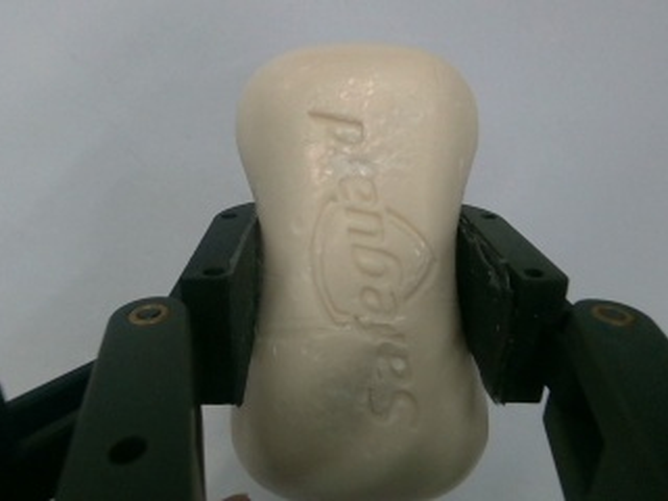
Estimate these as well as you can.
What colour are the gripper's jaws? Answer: Black or very dark grey
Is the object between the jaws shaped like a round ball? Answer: No, it's a long bar that narrows in the middle.
If I'm looking through this camera, how far away is the surface at (193, 157)? Answer: roughly 16.8 centimetres
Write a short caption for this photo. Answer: A robotic gripper holds an embossed bar of soap above a plain surface.
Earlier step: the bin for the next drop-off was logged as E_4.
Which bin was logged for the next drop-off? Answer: E_4
Give the depth of the surface at (479, 84) relative to the camera. Answer: roughly 18.3 centimetres
